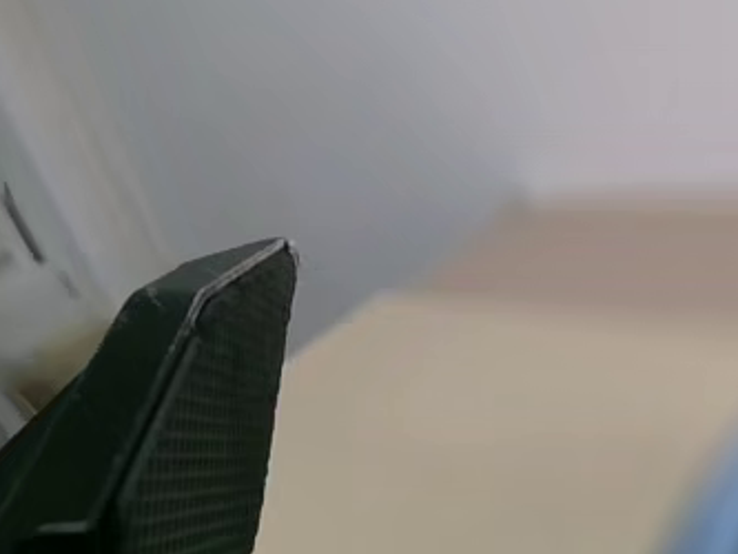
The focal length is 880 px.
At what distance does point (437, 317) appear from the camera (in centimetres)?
75.4

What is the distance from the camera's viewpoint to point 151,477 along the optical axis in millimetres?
66

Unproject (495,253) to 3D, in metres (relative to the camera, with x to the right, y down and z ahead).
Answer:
(0.118, -0.022, 0.807)

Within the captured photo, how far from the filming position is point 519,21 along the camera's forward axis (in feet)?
2.53

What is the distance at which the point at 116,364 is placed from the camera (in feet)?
0.24

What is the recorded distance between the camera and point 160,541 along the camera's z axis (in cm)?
6.7

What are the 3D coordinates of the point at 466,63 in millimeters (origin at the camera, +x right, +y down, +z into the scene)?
(95, -208, 835)

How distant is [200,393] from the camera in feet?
0.24

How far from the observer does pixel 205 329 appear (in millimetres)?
77

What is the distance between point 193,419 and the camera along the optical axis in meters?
0.07

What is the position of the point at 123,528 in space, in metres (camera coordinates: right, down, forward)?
(-0.016, 0.017, 0.062)

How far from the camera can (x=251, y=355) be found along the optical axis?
0.291 feet
